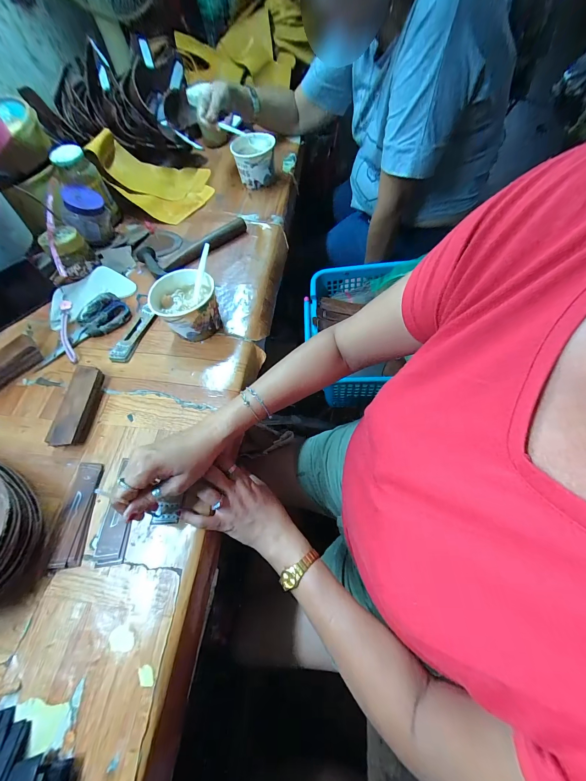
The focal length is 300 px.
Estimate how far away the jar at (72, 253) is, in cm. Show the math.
Edges: (46, 231), (82, 278)
Actual span parallel to the image plane ~ 11.3 cm
Apparent span = sqrt((82 - 46)**2 + (278 - 231)**2) = 59 px
Depth = focal length * actual span / apparent span = 300 * 11.3 / 59 = 57.5 cm
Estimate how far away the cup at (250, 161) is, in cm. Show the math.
Edges: (252, 132), (252, 189)
Actual span parallel to the image plane ~ 13.1 cm
Apparent span = 189 - 132 = 57 px
Depth = focal length * actual span / apparent span = 300 * 13.1 / 57 = 68.9 cm
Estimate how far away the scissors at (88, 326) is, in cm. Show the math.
Edges: (37, 367), (131, 315)
Actual span parallel to the image plane ~ 18.7 cm
Apparent span = sqrt((131 - 37)**2 + (367 - 315)**2) = 107 px
Depth = focal length * actual span / apparent span = 300 * 18.7 / 107 = 52.4 cm
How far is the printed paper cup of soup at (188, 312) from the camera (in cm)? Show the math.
Edges: (147, 303), (218, 303)
Actual span parallel to the image plane ~ 11.5 cm
Apparent span = 218 - 147 = 71 px
Depth = focal length * actual span / apparent span = 300 * 11.5 / 71 = 48.6 cm
